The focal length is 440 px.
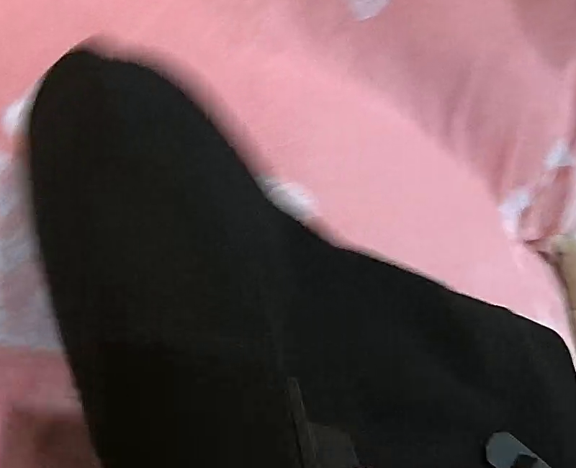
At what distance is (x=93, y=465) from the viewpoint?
13.7 centimetres

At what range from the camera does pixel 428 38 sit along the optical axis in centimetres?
55.5

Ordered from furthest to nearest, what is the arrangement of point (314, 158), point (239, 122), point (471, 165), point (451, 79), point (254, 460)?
1. point (471, 165)
2. point (451, 79)
3. point (314, 158)
4. point (239, 122)
5. point (254, 460)

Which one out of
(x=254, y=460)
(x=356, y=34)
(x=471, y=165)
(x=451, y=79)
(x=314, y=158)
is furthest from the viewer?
(x=471, y=165)

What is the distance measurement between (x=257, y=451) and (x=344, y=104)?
1.512 feet

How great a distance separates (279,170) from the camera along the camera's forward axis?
0.338m

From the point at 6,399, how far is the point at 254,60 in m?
0.389

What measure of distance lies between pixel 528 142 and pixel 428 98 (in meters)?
0.274

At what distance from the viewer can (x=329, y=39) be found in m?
0.510

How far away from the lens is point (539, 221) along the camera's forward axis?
872mm

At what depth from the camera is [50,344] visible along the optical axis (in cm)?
14.7

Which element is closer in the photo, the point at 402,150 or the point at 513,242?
the point at 402,150

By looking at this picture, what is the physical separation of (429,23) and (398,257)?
14.19 inches

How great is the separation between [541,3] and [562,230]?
0.535 meters

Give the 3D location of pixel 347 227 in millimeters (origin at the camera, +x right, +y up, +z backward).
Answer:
(48, 6, -360)

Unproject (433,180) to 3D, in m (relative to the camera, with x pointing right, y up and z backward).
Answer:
(0.187, 0.071, -0.553)

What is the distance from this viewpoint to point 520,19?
1.913ft

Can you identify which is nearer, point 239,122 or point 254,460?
point 254,460

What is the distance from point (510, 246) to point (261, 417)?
0.770m

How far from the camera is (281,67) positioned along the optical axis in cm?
45.5

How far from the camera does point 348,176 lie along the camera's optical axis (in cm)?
40.5

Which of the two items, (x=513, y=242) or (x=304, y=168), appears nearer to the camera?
(x=304, y=168)

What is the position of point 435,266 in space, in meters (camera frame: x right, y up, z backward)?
(0.150, -0.030, -0.433)
